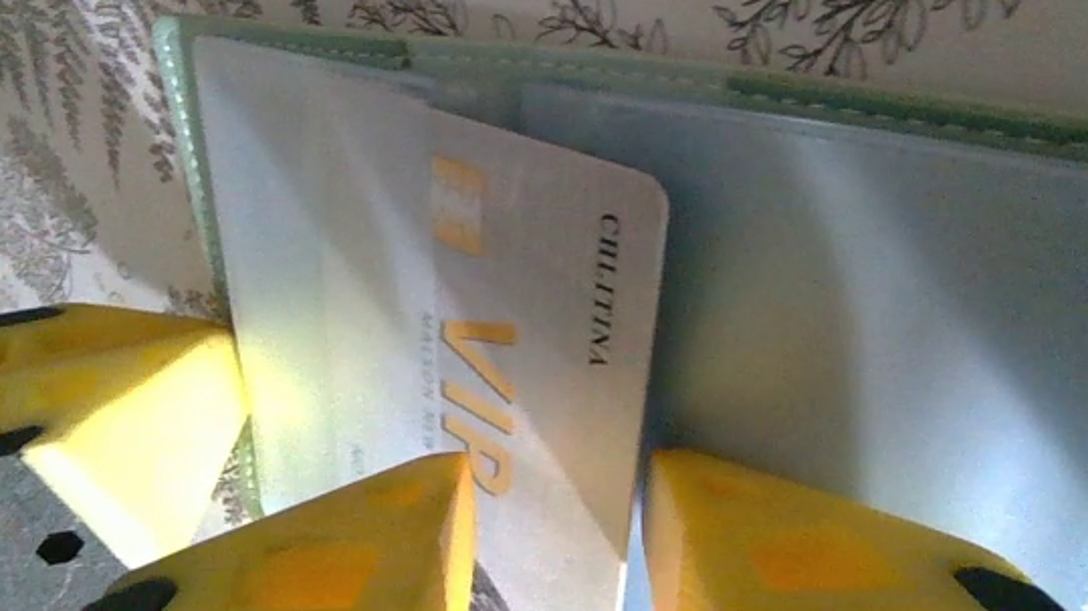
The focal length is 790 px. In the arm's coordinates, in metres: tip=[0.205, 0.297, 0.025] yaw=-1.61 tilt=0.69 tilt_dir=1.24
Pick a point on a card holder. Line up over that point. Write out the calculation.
Card holder: at (925, 321)
Spot straight below the gripper: (568, 486)
Offset right in the picture ≈ 0.036 m
Offset up in the picture ≈ 0.028 m
Picture right, in the arm's axes = (cos(yaw), sin(yaw)) = (cos(-1.61), sin(-1.61)) = (-0.039, -0.999)
Picture up, in the arm's axes = (-sin(yaw), cos(yaw)) = (0.999, -0.039)
Move = offset right · picture right + offset up · picture up = 0.036 · (-0.039, -0.999) + 0.028 · (0.999, -0.039) = (0.027, -0.037) m
New position = tip + move = (0.205, 0.297) + (0.027, -0.037) = (0.232, 0.260) m
Length of the move = √(0.027² + (-0.037)²) = 0.046 m
Already lined up (within 0.02 m)? 0.046 ≥ 0.02, so no
